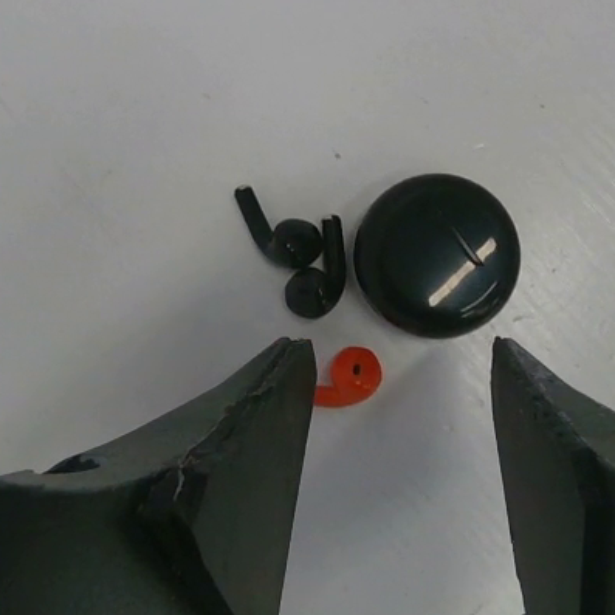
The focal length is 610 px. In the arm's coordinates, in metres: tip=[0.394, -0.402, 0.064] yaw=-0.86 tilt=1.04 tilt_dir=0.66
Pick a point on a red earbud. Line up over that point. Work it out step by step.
Red earbud: at (355, 372)
Where the gripper would land: (389, 358)
Offset right in the image ≈ -0.010 m
Offset up in the image ≈ -0.006 m
Image right, in the arm's axes = (cos(yaw), sin(yaw)) = (cos(-0.86), sin(-0.86)) = (0.652, -0.758)
Image up, in the arm's axes = (-sin(yaw), cos(yaw)) = (0.758, 0.652)
Move = offset right × image right + offset up × image up = -0.010 × (0.652, -0.758) + (-0.006) × (0.758, 0.652) = (-0.011, 0.004) m
New position = tip + move = (0.394, -0.402) + (-0.011, 0.004) = (0.383, -0.398) m
Distance to move = √((-0.011)² + 0.004²) = 0.012 m
Lined up before the move (within 0.02 m)? 0.012 < 0.02, so yes
